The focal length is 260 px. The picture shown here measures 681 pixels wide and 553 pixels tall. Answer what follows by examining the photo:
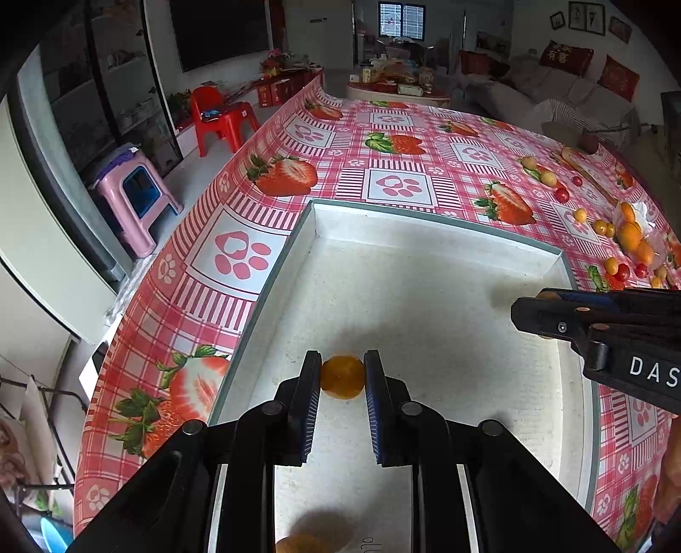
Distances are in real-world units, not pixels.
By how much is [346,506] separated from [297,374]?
0.081 meters

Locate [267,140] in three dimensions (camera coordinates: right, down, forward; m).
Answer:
(-0.087, -0.175, 0.260)

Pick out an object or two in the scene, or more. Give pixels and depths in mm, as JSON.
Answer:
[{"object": "red chair", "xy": [218, 123], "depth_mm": 1377}, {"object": "pink stool", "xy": [136, 196], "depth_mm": 897}, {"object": "white tray", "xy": [426, 230], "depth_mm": 184}, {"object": "small orange tomato", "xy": [343, 377], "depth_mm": 117}]

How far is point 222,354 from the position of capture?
0.152 m

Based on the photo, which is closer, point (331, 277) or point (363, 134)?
point (331, 277)

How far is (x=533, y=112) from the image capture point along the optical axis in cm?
101.5

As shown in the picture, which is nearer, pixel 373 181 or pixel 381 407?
pixel 381 407

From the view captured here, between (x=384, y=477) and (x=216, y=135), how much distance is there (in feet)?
7.494

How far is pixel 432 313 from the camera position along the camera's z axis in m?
0.166

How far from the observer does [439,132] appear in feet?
1.211

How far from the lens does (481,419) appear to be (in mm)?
124

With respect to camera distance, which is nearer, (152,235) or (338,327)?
(338,327)

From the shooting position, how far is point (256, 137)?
22.7 cm

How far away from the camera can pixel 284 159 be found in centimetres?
27.7

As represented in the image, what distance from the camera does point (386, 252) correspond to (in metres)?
0.198

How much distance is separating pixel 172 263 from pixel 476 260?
0.222 meters

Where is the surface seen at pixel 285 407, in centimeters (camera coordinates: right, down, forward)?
(-1.9, 3.9, 8.0)

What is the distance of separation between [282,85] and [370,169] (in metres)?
2.981
